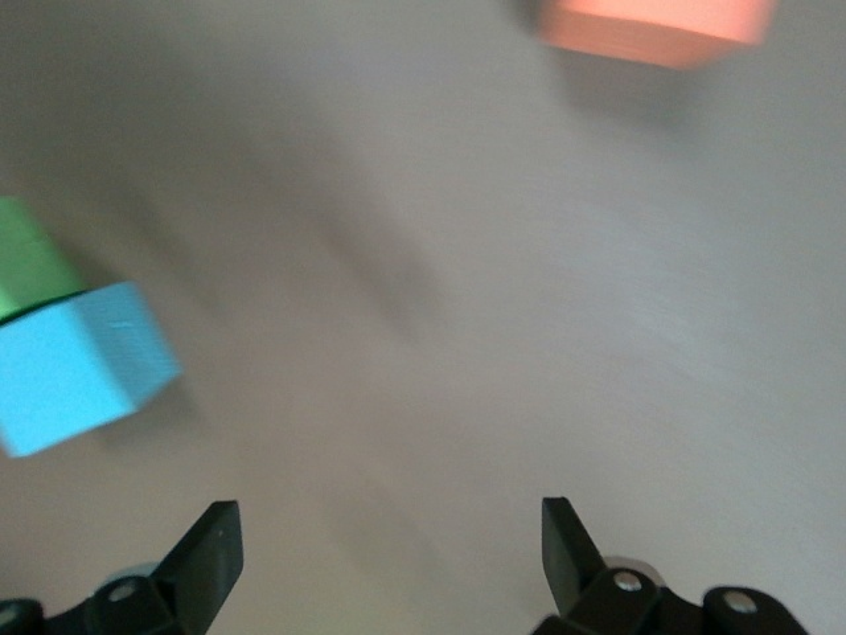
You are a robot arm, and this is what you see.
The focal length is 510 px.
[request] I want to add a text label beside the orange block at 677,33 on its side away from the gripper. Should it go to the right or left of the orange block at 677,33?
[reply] right
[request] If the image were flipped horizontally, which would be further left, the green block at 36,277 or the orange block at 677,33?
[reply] the orange block
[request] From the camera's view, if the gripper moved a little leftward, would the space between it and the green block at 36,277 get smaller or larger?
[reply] smaller
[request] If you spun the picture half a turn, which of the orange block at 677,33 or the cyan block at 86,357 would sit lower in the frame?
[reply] the orange block
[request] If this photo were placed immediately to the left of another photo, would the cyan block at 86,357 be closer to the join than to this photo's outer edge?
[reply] no
